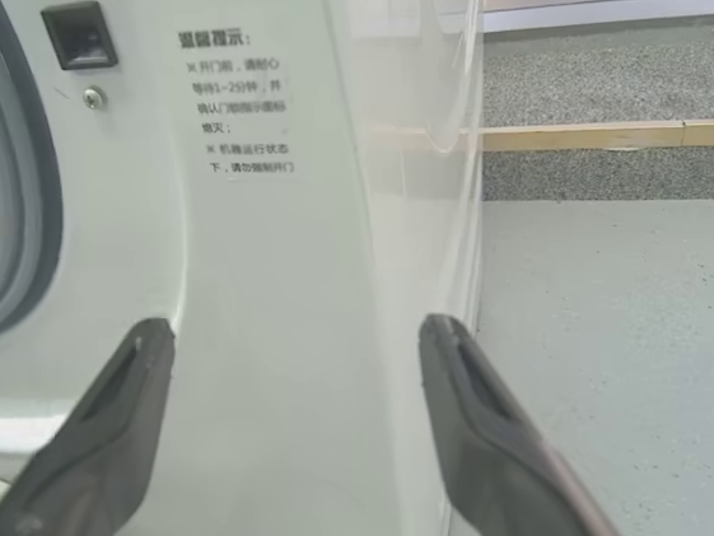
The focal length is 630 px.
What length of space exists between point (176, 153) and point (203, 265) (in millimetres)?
47

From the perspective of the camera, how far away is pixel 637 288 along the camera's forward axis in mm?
749

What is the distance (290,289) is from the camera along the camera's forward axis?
0.226 m

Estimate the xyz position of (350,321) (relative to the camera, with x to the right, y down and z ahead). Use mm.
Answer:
(-3, 19, 230)

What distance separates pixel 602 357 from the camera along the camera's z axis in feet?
2.221

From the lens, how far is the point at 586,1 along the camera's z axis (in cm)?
106.6

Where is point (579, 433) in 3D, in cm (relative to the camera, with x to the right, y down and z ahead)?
(20.5, 15.4, 61.2)

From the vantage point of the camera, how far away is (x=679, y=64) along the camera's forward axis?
925 mm

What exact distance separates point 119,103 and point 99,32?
0.026m

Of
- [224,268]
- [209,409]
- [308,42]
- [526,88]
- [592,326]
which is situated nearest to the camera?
[308,42]

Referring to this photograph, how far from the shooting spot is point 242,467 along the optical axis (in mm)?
314

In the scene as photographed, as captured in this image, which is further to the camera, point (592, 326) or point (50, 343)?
point (592, 326)

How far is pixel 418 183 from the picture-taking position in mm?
276

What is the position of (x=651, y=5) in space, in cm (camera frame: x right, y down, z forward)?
(46.4, -41.8, 101.9)

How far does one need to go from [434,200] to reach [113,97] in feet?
0.559

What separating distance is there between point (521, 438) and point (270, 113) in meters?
0.130

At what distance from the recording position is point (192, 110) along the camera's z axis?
18.6 centimetres

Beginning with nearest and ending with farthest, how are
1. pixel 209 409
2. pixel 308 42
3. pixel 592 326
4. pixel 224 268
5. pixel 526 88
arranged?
1. pixel 308 42
2. pixel 224 268
3. pixel 209 409
4. pixel 592 326
5. pixel 526 88

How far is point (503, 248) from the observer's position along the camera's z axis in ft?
2.715

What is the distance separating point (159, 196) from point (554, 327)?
1.877ft

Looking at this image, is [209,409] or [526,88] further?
[526,88]

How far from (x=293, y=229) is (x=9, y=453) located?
28.7 cm

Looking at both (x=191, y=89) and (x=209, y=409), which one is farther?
(x=209, y=409)
